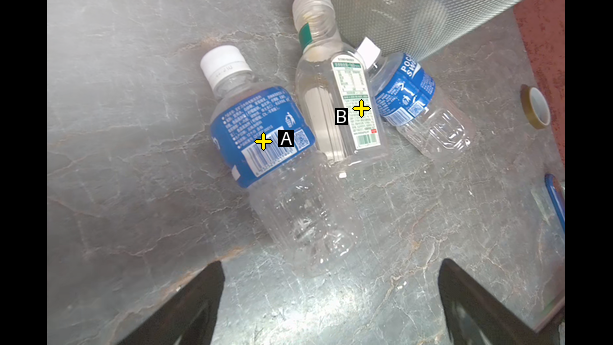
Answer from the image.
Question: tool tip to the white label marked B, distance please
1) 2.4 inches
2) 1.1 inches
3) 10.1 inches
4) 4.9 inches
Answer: 4

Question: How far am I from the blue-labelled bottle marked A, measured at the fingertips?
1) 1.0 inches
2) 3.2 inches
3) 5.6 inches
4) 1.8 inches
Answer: 2

